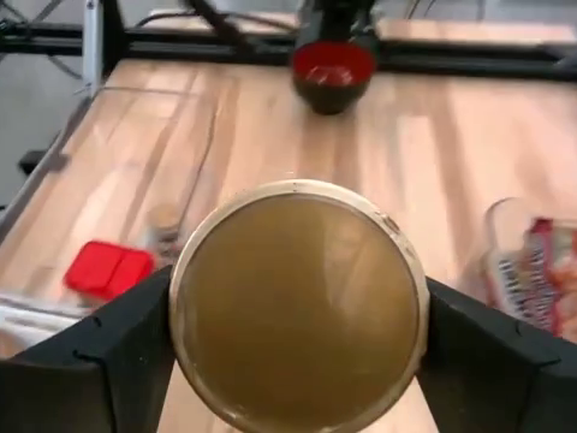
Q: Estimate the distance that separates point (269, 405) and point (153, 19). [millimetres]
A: Approx. 795 mm.
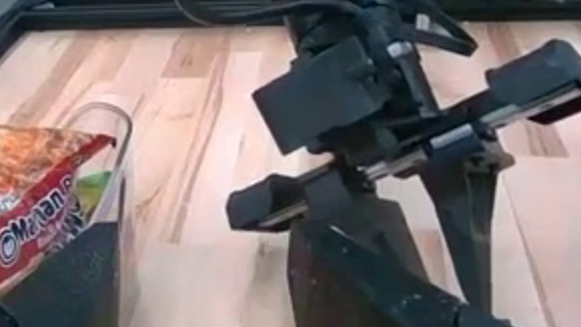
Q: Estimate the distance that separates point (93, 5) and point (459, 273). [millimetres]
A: Approx. 546 mm.
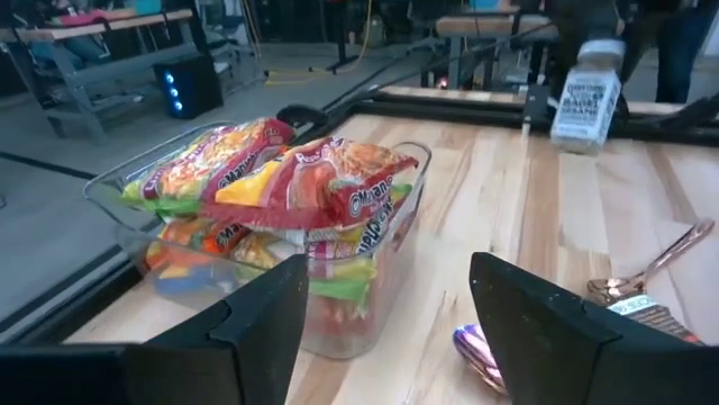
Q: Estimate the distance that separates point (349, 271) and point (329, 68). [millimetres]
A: Approx. 4708 mm.
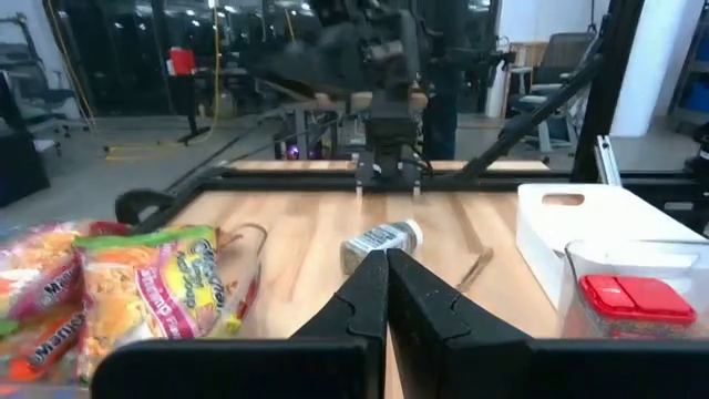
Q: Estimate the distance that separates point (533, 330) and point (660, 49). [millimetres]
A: Approx. 4444 mm.
